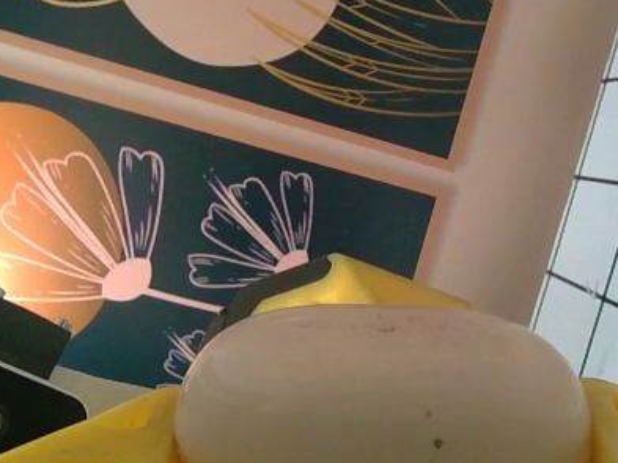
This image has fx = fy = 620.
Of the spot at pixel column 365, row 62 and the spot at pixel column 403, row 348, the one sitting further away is the spot at pixel column 365, row 62.
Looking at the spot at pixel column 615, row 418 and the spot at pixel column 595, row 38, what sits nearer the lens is the spot at pixel column 615, row 418.
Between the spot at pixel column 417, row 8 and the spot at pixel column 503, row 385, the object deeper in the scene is the spot at pixel column 417, row 8.
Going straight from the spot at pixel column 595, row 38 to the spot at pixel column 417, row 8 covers 0.21 metres.
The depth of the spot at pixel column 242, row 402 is 0.07 metres.
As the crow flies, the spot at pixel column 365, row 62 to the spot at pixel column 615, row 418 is 0.61 metres.
